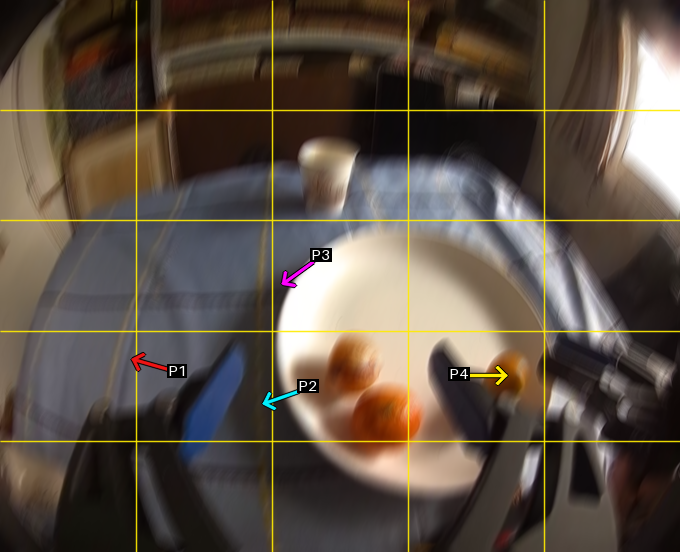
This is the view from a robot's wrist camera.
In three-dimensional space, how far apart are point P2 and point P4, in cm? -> 19.1 cm
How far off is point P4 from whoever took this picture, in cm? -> 16.5 cm
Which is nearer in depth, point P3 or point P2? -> point P2
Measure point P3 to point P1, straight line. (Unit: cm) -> 17.8 cm
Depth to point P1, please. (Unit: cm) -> 18.8 cm
